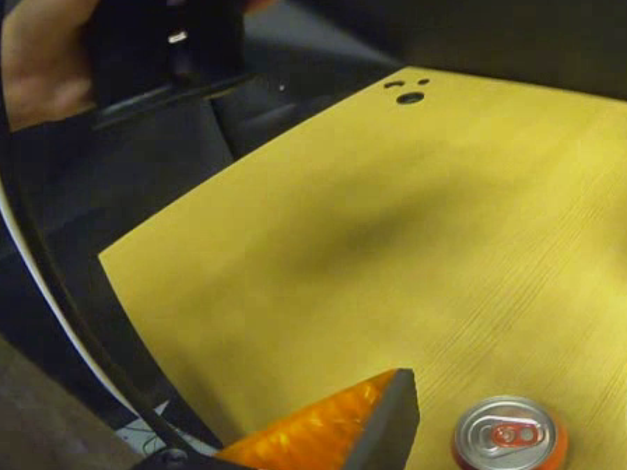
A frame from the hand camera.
depth excess of the point at column 617, row 4 over the point at column 343, row 407 - 10.7in
depth of the point at column 205, row 413 - 15.5in
the point at column 393, row 197 range from camera - 21.5in
